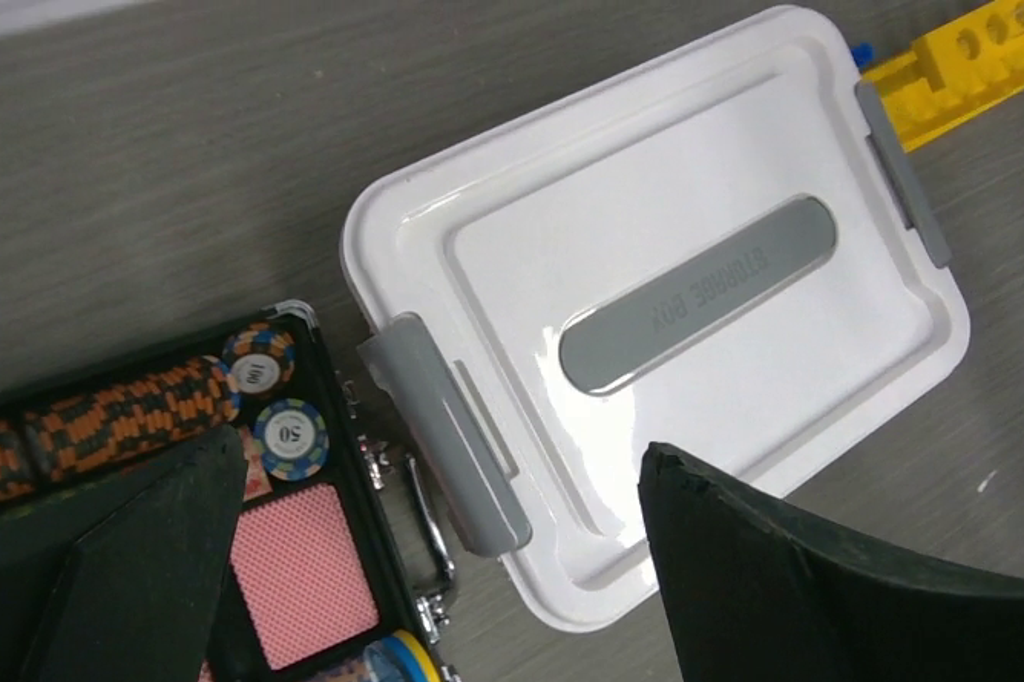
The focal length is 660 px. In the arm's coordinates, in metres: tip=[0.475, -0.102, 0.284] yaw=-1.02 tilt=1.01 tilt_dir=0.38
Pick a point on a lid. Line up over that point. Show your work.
Lid: at (647, 272)
Going straight down, the gripper lands at: (336, 447)
Offset right in the image ≈ 0.125 m
Offset up in the image ≈ 0.079 m
Image right, in the arm's axes = (cos(yaw), sin(yaw)) = (cos(-1.02), sin(-1.02)) = (0.523, -0.852)
Image up, in the arm's axes = (-sin(yaw), cos(yaw)) = (0.852, 0.523)
Move = offset right × image right + offset up × image up = 0.125 × (0.523, -0.852) + 0.079 × (0.852, 0.523) = (0.133, -0.065) m
Target = tip + move = (0.475, -0.102) + (0.133, -0.065) = (0.608, -0.167) m
Distance to move = √(0.133² + (-0.065)²) = 0.148 m
Lined up to begin with (within 0.02 m)? 0.148 ≥ 0.02, so no
